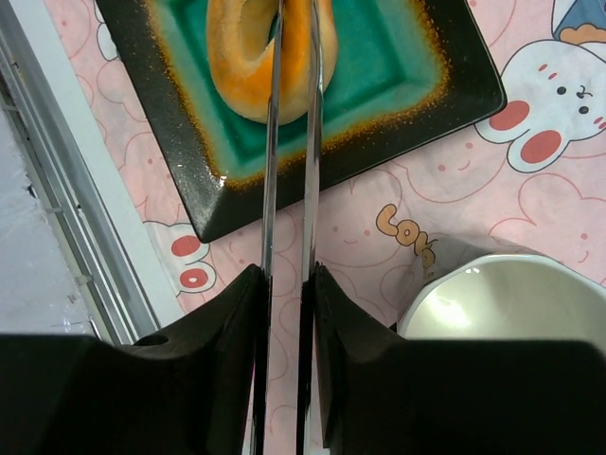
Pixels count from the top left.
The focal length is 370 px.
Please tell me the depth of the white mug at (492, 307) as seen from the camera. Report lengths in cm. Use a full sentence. The depth of the white mug at (492, 307) is 23.0 centimeters.
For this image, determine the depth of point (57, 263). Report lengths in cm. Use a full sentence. The depth of point (57, 263) is 31.4 centimeters.
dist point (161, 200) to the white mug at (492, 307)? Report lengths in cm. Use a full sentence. Going straight from point (161, 200) to the white mug at (492, 307) covers 24.5 centimeters.
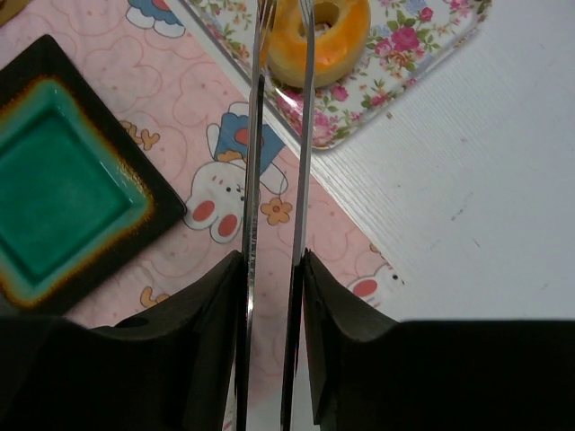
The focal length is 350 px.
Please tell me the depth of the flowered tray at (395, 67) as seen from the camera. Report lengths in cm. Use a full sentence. The depth of the flowered tray at (395, 67) is 32.5 centimeters.
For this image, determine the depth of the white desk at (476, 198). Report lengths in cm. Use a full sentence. The depth of the white desk at (476, 198) is 32.7 centimeters.
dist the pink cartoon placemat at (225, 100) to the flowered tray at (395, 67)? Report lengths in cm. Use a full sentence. Going straight from the pink cartoon placemat at (225, 100) to the flowered tray at (395, 67) covers 16.1 centimeters.
